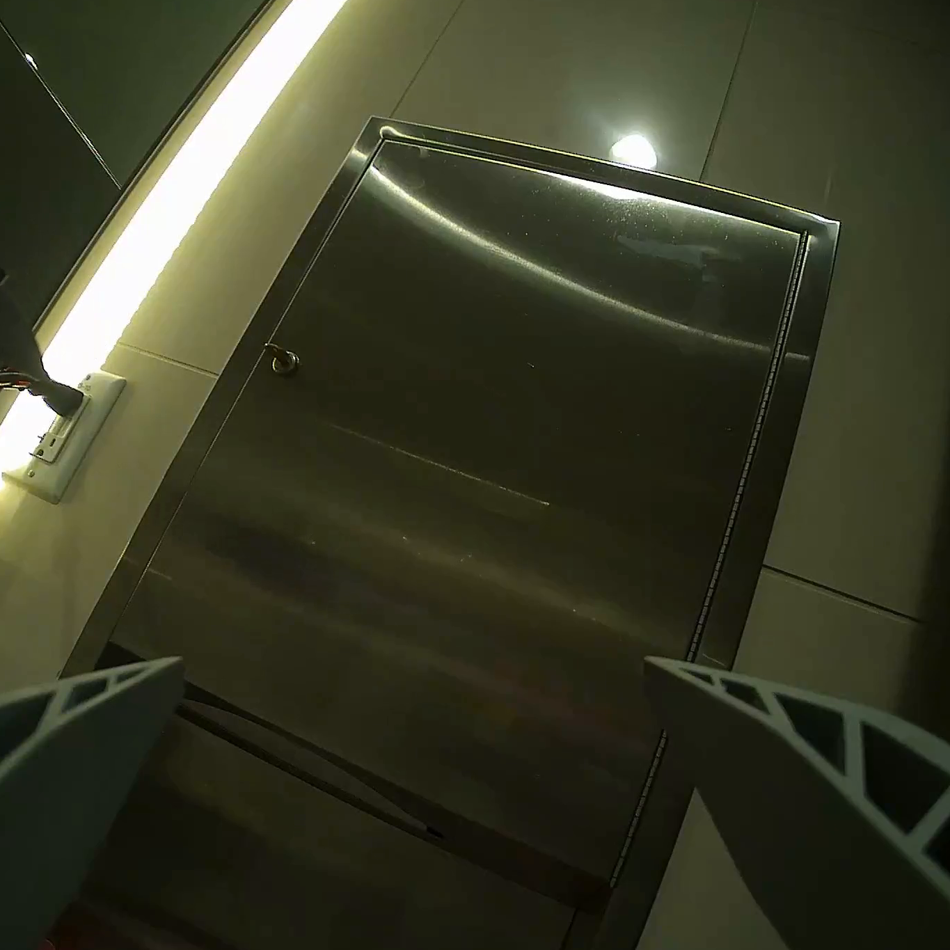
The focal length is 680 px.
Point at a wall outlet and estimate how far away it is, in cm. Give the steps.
Location: (47, 474)
Opposite edges: (30, 491), (99, 372)
Size in pixels = √((99 - 30)² + (491 - 372)²) = 138 px
Actual size ≈ 11.9 cm
Distance = focal length · actual size / size in pixels = 680 · 11.9 / 138 = 58.6 cm
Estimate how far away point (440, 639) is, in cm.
46.0
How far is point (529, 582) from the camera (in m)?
0.46
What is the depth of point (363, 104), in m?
0.65
